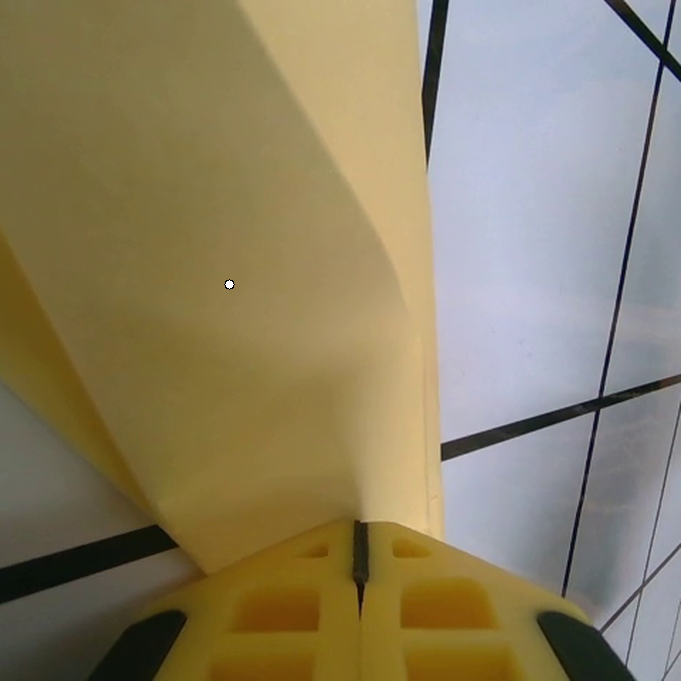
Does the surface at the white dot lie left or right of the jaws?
left

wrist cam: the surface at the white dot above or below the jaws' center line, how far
4.8 centimetres up

